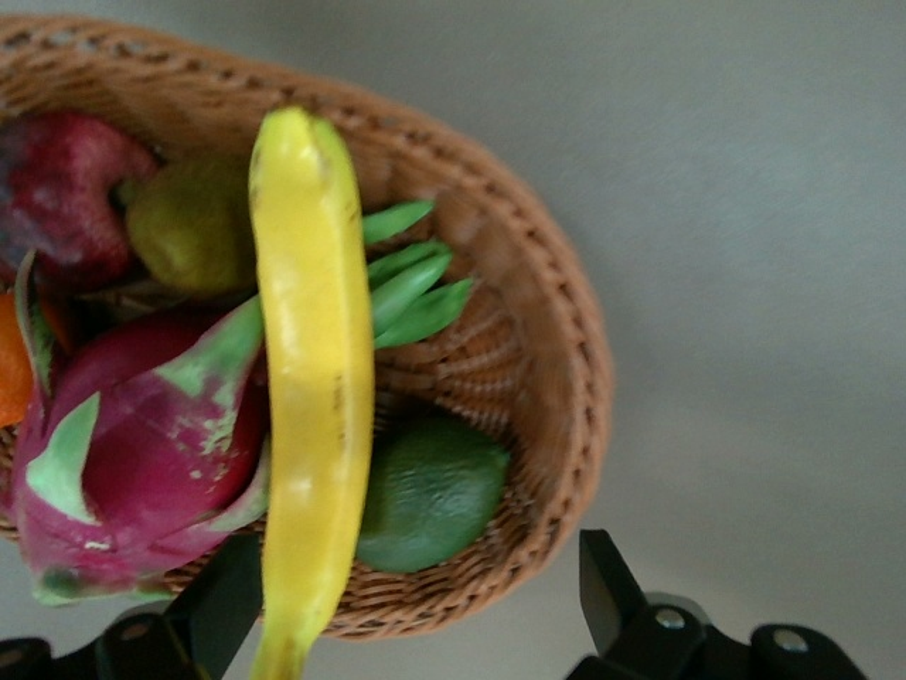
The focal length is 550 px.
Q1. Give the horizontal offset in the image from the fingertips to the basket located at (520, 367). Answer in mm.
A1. right 44

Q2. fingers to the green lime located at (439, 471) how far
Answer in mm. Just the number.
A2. 71

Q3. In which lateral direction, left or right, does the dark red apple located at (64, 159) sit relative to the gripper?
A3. left

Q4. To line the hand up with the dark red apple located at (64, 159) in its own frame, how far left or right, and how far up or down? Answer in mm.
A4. left 137, up 123

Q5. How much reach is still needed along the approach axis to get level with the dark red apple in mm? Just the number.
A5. 58

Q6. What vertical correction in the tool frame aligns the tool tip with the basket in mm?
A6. up 34

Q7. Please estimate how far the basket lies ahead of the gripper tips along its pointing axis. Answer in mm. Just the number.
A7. 114

